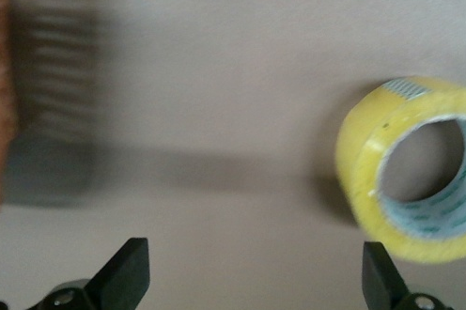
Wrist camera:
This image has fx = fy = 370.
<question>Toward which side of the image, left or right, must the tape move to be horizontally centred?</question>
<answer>Left</answer>
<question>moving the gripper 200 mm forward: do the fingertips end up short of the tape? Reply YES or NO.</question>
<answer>NO</answer>
